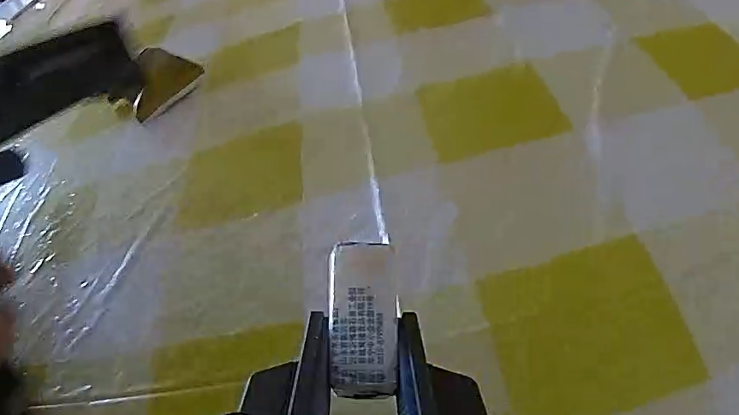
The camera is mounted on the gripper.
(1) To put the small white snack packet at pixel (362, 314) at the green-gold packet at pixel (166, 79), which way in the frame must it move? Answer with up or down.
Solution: Up.
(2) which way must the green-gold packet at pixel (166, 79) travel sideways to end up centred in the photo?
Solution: Right.
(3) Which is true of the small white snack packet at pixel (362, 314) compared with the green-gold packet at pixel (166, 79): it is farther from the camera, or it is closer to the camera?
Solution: Closer.
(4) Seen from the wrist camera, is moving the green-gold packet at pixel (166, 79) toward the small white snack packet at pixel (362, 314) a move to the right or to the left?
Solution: Right.
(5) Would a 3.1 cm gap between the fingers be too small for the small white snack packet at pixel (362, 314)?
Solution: No.
